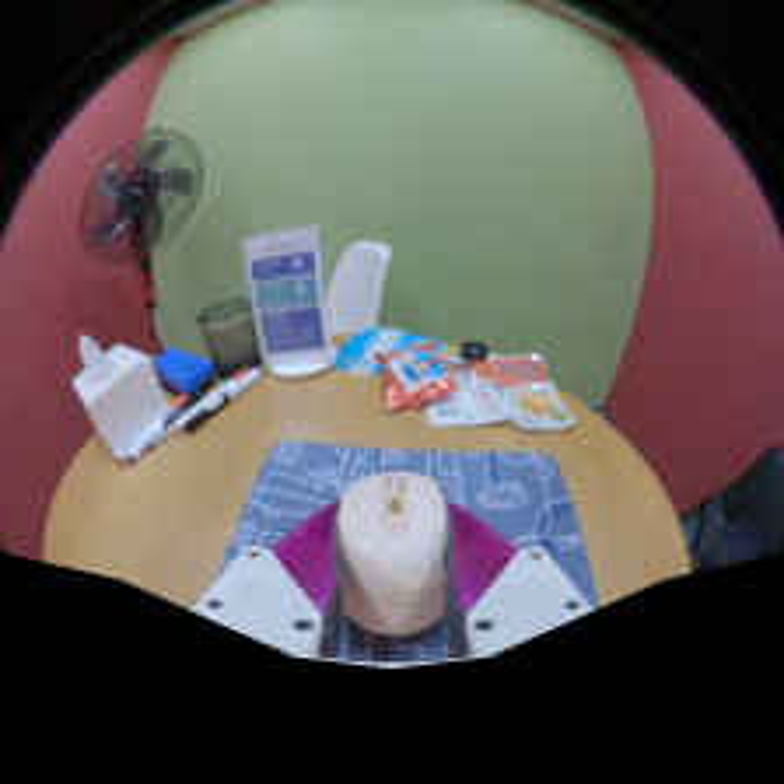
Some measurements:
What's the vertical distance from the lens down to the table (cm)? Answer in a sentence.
The lens's height over the table is 23.1 centimetres.

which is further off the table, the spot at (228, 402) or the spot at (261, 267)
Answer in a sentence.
Of the spot at (228, 402) and the spot at (261, 267), the spot at (261, 267) is higher.

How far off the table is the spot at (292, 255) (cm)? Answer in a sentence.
Relative to the table, the height of the spot at (292, 255) is 16.5 centimetres.

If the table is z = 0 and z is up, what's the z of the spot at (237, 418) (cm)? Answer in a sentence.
Relative to the table, the height of the spot at (237, 418) is 0.0 centimetres.

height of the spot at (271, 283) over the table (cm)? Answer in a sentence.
Measured up from the table, the spot at (271, 283) is at 13.2 centimetres.

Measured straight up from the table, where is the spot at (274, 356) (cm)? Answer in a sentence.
Measured up from the table, the spot at (274, 356) is at 2.7 centimetres.

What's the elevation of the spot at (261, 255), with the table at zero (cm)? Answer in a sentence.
Relative to the table, the height of the spot at (261, 255) is 17.0 centimetres.

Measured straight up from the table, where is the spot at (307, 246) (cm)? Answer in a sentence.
Measured up from the table, the spot at (307, 246) is at 17.5 centimetres.

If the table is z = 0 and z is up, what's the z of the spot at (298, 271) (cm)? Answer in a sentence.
Relative to the table, the height of the spot at (298, 271) is 14.4 centimetres.

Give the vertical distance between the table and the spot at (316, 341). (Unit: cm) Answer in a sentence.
Measured up from the table, the spot at (316, 341) is at 4.6 centimetres.

